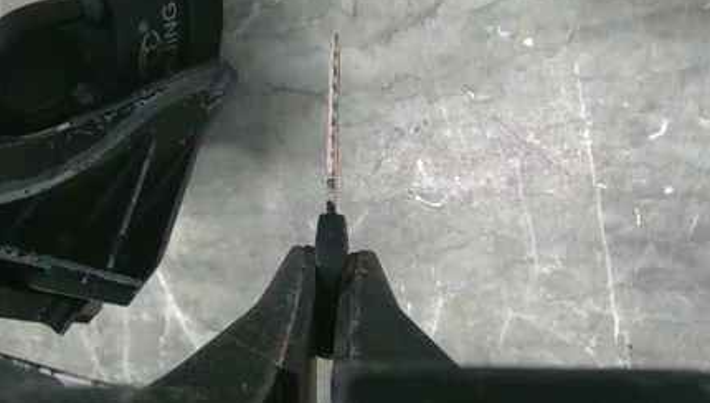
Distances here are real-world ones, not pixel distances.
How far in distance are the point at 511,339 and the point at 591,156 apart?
0.075m

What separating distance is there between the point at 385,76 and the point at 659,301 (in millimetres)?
108

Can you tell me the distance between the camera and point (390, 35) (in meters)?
0.222

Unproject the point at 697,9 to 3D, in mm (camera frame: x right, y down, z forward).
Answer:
(85, -48, 174)

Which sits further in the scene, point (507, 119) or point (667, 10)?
point (507, 119)

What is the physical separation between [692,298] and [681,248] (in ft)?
0.053

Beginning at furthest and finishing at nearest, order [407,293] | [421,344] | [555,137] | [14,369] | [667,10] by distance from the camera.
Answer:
[14,369] > [407,293] > [555,137] > [667,10] > [421,344]

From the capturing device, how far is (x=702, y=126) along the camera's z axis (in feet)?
0.608

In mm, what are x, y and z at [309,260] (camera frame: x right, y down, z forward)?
(-8, 11, 132)

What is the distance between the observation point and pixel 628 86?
0.626ft

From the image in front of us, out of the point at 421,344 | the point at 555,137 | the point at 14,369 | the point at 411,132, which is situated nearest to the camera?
the point at 421,344

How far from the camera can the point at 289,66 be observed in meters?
0.247

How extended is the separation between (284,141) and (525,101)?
0.094 m

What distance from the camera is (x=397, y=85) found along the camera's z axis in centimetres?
22.8

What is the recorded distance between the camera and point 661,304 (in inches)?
8.37

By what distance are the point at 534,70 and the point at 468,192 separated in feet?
0.155

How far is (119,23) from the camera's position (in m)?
0.217

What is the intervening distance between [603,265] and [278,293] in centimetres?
13.6

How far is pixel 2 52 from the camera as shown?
207mm

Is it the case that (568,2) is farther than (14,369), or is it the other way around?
(14,369)

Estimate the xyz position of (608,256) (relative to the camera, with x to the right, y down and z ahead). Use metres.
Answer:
(0.077, 0.017, 0.215)

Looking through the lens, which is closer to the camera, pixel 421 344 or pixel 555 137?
pixel 421 344

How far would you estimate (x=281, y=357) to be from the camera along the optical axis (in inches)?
3.41
